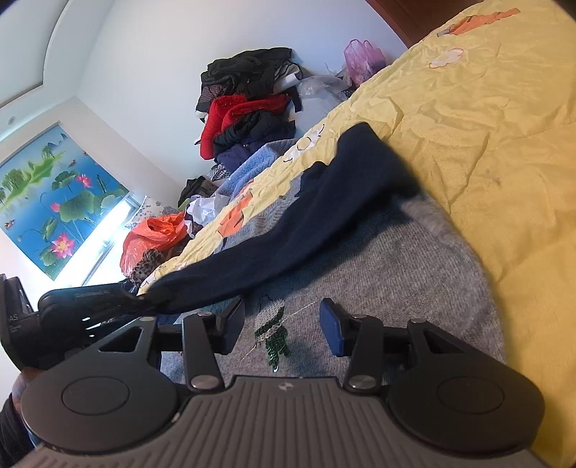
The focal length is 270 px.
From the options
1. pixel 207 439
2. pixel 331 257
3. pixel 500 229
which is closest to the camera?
pixel 207 439

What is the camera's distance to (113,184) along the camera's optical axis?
7.570ft

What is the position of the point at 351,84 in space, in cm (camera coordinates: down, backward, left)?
(-108.1, -159.6, -46.3)

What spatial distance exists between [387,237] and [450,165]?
0.223 ft

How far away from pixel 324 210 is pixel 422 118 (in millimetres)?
136

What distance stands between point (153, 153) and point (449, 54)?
3.053 meters

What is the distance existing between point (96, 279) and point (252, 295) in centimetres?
227.1

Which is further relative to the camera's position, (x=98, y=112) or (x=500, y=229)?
(x=98, y=112)

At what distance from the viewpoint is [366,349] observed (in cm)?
7.1

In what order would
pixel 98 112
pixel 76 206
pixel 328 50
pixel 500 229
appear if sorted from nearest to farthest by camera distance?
pixel 500 229, pixel 328 50, pixel 76 206, pixel 98 112

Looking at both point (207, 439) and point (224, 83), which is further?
point (224, 83)

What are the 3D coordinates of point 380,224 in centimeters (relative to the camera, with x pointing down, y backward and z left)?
(-1.1, -16.7, -6.3)

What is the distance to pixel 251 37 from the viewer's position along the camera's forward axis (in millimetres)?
1716

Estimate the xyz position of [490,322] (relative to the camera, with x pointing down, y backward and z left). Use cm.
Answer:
(3.0, -7.4, -7.6)

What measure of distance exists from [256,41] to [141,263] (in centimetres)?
193.9

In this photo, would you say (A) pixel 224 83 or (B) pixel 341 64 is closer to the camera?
(A) pixel 224 83

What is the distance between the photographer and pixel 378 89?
364mm

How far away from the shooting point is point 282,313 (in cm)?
19.2

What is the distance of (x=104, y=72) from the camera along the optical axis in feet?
6.578

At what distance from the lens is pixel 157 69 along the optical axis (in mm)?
1979

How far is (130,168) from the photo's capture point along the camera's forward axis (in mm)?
2519

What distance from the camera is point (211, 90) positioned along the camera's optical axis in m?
1.600

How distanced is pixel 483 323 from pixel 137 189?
2.986 meters
